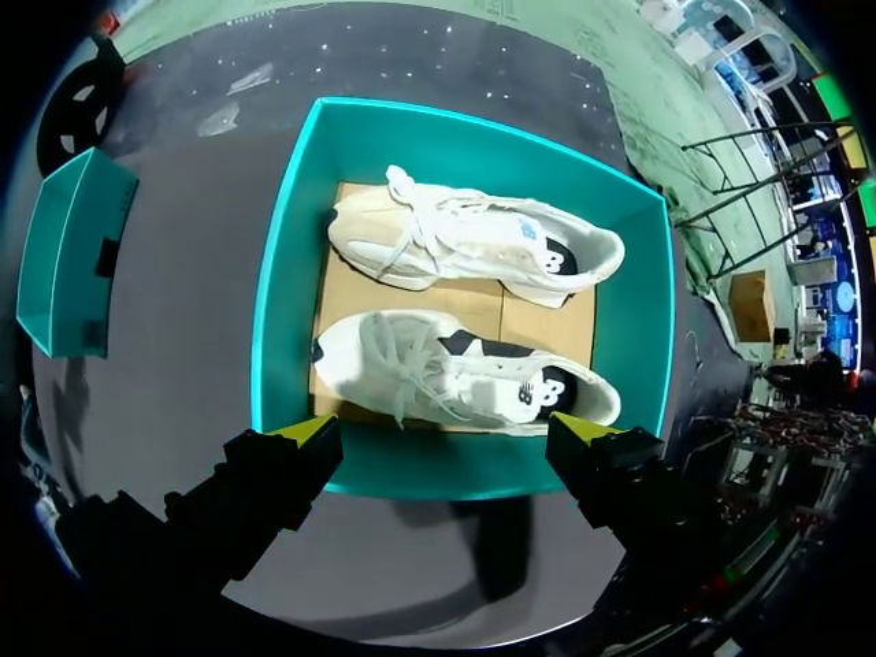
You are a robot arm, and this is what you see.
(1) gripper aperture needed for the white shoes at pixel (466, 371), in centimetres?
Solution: 8.5
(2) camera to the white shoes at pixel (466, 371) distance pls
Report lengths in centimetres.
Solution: 22.6
